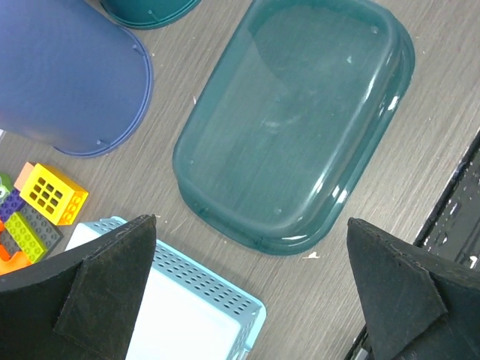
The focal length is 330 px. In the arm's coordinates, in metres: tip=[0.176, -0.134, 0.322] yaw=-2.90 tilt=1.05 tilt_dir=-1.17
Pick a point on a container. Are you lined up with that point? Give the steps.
Container: pixel (305, 89)
Spot straight below the gripper: (311, 228)
Offset right in the picture ≈ 0.004 m
Offset up in the picture ≈ 0.162 m
Picture right, in the arm's axes = (cos(yaw), sin(yaw)) = (cos(-2.90), sin(-2.90)) = (-0.971, -0.239)
Picture up, in the arm's axes = (-sin(yaw), cos(yaw)) = (0.239, -0.971)
Move = offset right * picture right + offset up * picture up = 0.004 * (-0.971, -0.239) + 0.162 * (0.239, -0.971) = (0.035, -0.158) m
New position = tip + move = (0.176, -0.134) + (0.035, -0.158) = (0.211, -0.292) m
Distance to move = sqrt(0.035^2 + (-0.158)^2) = 0.162 m
Lined up (within 0.02 m)? 0.162 >= 0.02, so no
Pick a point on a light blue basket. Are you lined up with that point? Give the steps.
Light blue basket: pixel (228, 299)
Spot straight below the gripper: (311, 228)
Offset right in the picture ≈ -0.108 m
Offset up in the picture ≈ -0.091 m
Picture right, in the arm's axes = (cos(yaw), sin(yaw)) = (cos(-2.90), sin(-2.90)) = (-0.971, -0.239)
Picture up, in the arm's axes = (-sin(yaw), cos(yaw)) = (0.239, -0.971)
Move = offset right * picture right + offset up * picture up = -0.108 * (-0.971, -0.239) + (-0.091) * (0.239, -0.971) = (0.083, 0.114) m
New position = tip + move = (0.176, -0.134) + (0.083, 0.114) = (0.259, -0.020) m
Distance to move = sqrt(0.083^2 + 0.114^2) = 0.141 m
Lined up (within 0.02 m)? 0.141 >= 0.02, so no
